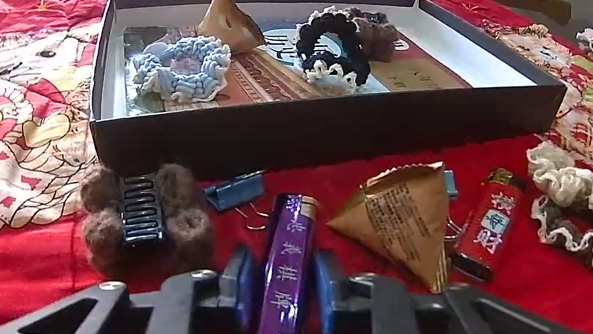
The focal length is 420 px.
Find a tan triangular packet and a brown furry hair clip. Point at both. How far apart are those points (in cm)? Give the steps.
Tan triangular packet: at (402, 221), depth ≈ 16.6 cm
Brown furry hair clip: at (144, 218), depth ≈ 15.1 cm
Difference in the image plane ≈ 10.0 cm
Depth difference = 16.6 − 15.1 = 1.5 cm
Distance = √(difference in the image plane² + depth difference²) = √(10.0² + 1.5²) = 10.1 cm
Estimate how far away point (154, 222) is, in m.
0.15
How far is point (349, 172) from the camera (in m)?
0.22
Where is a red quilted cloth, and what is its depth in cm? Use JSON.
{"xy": [5, 283], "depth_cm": 14.1}
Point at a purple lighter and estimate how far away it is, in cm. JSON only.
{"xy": [288, 266], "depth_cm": 13.6}
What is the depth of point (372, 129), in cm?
22.2
